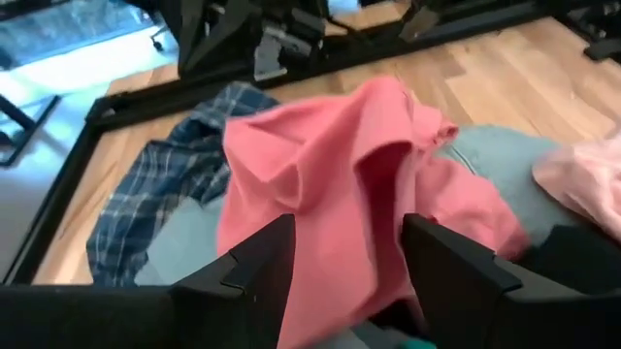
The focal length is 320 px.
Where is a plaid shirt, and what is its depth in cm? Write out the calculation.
Pixel: (179, 170)
Opposite edges: (90, 266), (261, 91)
Apparent size = sqrt((261 - 90)**2 + (266 - 91)**2) = 245 px
Actual size ~ 24.3 cm
Depth = focal length * actual size / apparent size = 320 * 24.3 / 245 = 31.7 cm
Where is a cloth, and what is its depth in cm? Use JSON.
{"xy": [333, 164], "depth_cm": 12.0}
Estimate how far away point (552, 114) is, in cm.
34.7
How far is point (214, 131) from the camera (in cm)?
32.0
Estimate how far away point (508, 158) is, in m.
0.213
